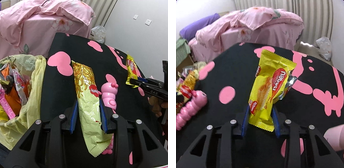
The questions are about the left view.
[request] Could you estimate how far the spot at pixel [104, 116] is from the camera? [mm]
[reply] roughly 81mm
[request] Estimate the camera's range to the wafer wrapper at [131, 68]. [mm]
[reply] roughly 233mm
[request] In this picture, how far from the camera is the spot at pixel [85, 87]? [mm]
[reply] roughly 114mm
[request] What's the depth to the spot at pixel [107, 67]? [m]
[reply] roughly 0.261m
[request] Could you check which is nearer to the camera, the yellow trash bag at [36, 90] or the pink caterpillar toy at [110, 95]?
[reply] the yellow trash bag
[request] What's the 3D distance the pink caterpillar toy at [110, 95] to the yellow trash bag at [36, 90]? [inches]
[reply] roughly 5.5in
